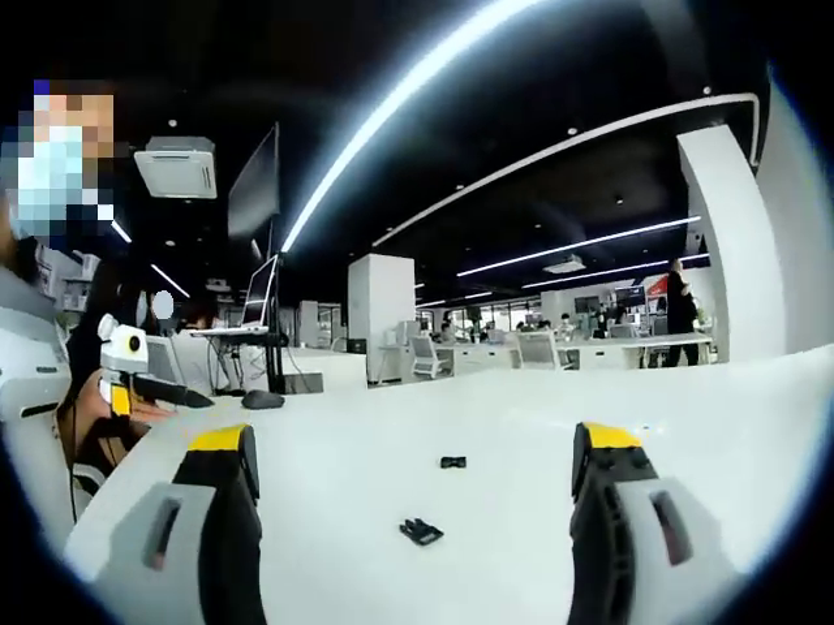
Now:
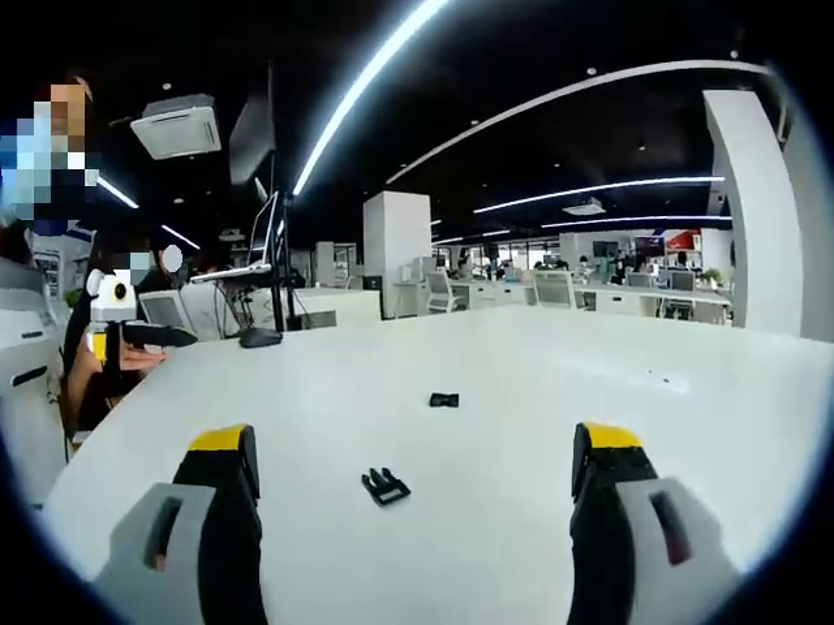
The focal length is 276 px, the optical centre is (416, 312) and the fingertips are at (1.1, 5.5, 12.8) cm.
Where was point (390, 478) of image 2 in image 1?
[424, 526]
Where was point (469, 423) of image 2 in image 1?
[480, 480]
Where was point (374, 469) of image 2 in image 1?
[409, 520]
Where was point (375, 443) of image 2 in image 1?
[402, 500]
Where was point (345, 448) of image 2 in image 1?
[376, 505]
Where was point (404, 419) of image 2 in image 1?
[422, 480]
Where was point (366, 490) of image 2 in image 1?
[406, 536]
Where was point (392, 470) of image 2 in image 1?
[423, 520]
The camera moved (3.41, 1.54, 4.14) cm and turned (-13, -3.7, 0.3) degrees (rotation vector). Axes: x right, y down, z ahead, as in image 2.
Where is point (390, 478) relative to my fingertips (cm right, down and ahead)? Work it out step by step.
In image 1: (424, 526)
Lens distortion: too large to triangulate
Depth by eye ≈ 14.7 cm
Right of the camera ≈ -1.6 cm
Down from the camera ≈ 10.2 cm
Offset = (right, down, depth) - fingertips = (-1.6, 10.2, 14.7) - (1.1, 5.5, 12.8) = (-2.7, 4.7, 1.9) cm
Between the fingers? no
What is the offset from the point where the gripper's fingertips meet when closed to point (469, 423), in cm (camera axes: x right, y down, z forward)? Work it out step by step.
In image 1: (480, 480)
Lens distortion: too large to triangulate
Depth by eye ≈ 21.6 cm
Right of the camera ≈ 4.5 cm
Down from the camera ≈ 9.4 cm
Offset = (right, down, depth) - fingertips = (4.5, 9.4, 21.6) - (1.1, 5.5, 12.8) = (3.4, 3.9, 8.8) cm
Between the fingers? no
